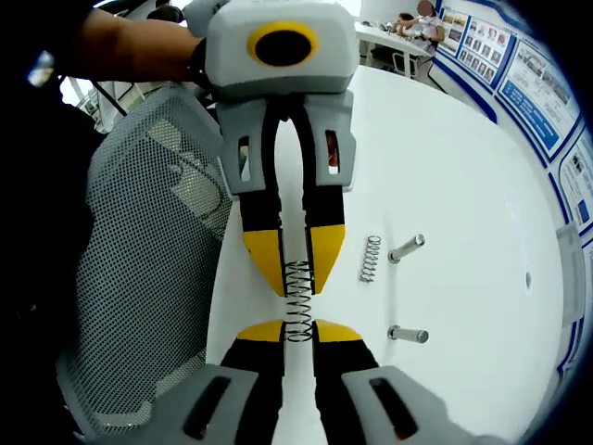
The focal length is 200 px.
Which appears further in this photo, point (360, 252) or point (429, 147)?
point (429, 147)

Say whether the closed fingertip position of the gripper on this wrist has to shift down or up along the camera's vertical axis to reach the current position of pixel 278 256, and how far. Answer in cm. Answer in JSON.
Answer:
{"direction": "up", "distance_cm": 4.6}

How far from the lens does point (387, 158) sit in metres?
0.272

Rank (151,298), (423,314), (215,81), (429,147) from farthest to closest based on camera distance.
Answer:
(429,147) → (423,314) → (151,298) → (215,81)

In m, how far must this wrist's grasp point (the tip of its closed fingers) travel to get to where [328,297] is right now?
0.072

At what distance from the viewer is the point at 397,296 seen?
19.1 centimetres

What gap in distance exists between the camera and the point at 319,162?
0.103m

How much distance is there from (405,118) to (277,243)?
1.338 ft

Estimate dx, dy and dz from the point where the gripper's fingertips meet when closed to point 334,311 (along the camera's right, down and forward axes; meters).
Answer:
(0.031, 0.022, 0.061)

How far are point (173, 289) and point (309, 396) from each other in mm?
188

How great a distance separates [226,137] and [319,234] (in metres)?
0.078

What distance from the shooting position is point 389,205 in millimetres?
238

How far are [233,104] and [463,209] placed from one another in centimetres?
34.7

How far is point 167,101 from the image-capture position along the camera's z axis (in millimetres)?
146

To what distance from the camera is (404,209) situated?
23.5cm

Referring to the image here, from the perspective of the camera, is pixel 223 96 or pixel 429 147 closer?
pixel 223 96

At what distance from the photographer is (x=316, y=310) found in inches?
7.36

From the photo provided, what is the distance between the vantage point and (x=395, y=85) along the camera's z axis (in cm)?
40.4

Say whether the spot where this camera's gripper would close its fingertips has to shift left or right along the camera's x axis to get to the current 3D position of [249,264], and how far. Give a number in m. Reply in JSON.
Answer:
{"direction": "left", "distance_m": 0.059}

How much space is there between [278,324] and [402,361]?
16.8cm

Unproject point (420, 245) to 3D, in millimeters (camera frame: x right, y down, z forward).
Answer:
(110, 14, 155)

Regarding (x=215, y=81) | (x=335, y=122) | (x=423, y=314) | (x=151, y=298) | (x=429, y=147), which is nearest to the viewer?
(x=215, y=81)

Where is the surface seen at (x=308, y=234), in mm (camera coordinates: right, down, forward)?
(4, 3, 111)

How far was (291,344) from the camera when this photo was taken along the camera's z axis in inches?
6.80

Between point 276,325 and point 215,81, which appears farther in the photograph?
point 276,325

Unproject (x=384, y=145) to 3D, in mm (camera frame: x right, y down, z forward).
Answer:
(140, -141, 285)

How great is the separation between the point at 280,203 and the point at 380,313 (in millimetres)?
161
